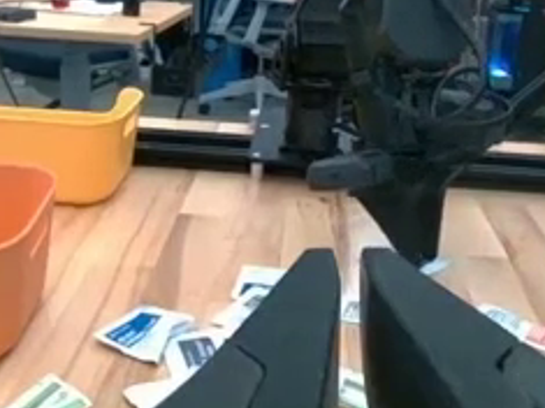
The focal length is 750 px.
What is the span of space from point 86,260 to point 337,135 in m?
0.30

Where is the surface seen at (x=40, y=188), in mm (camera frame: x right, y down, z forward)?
(-156, -11, 507)

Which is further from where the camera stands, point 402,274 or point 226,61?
point 226,61

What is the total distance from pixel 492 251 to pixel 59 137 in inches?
14.68

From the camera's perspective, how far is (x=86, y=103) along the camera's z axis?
237.7 cm

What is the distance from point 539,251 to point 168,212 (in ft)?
1.04

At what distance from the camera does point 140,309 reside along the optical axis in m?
0.50

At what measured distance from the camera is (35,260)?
44.1 centimetres

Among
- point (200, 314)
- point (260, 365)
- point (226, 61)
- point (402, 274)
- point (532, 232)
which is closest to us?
point (260, 365)

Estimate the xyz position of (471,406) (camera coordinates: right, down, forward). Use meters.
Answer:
(0.017, 0.017, 0.064)

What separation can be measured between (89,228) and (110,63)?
6.046 feet

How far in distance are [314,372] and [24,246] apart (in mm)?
374

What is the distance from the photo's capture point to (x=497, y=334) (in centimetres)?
7.7

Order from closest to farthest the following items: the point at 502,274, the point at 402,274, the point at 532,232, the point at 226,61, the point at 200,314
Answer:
1. the point at 402,274
2. the point at 200,314
3. the point at 502,274
4. the point at 532,232
5. the point at 226,61

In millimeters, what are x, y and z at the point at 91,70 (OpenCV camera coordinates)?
(-558, -413, 2304)

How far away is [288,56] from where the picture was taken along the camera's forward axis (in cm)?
71.8

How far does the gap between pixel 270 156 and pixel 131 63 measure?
1511mm

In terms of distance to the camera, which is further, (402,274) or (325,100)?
(325,100)

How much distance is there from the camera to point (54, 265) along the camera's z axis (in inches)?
21.72

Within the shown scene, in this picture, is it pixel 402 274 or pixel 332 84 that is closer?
pixel 402 274

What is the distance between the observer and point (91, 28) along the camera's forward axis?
1917 mm

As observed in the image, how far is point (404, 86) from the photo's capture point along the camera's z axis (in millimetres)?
509

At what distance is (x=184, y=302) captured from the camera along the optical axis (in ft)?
1.69
